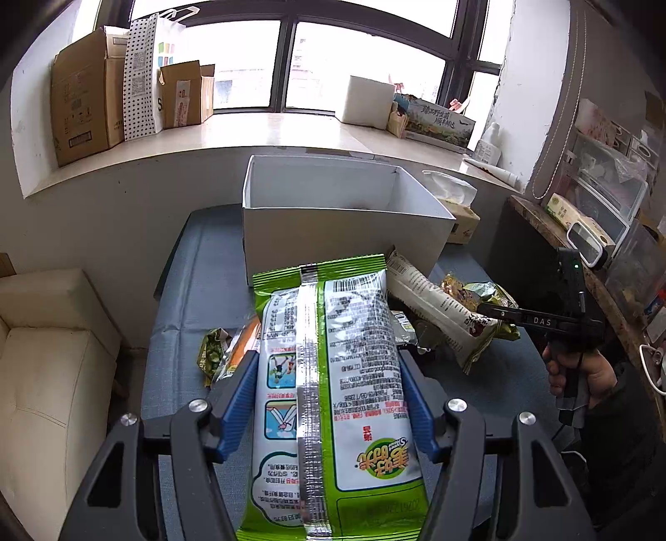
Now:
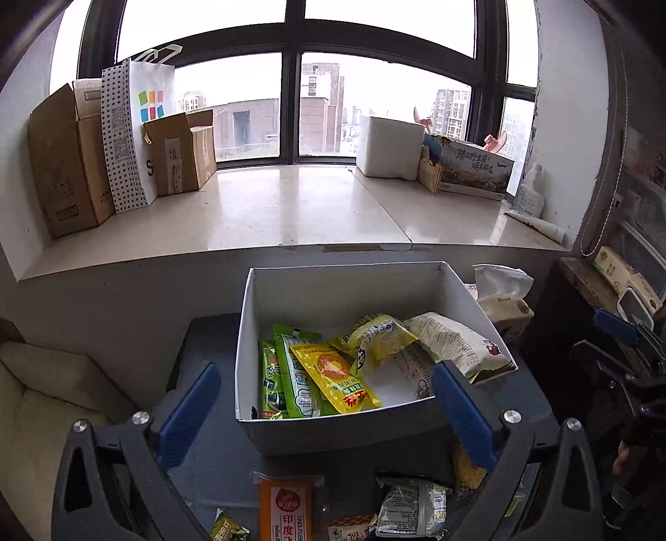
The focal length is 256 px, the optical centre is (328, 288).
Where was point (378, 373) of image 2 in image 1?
hidden
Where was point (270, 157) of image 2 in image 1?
[261, 106]
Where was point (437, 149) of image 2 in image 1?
[405, 104]
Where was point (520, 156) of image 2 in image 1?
[483, 118]
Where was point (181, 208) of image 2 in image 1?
[188, 132]
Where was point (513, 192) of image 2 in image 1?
[473, 147]
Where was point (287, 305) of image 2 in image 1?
[275, 188]
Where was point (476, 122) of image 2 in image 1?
[446, 90]
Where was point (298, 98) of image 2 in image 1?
[290, 61]
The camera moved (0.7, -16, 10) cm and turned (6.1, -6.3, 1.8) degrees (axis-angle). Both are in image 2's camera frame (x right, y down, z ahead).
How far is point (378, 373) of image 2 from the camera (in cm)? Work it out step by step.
Same point in image 1: hidden, so can't triangulate
Depth ~ 34.6 cm
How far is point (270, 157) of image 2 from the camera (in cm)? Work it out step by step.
Same point in image 1: (261, 106)
Lens distortion: too large to triangulate
Depth ~ 77.0 cm
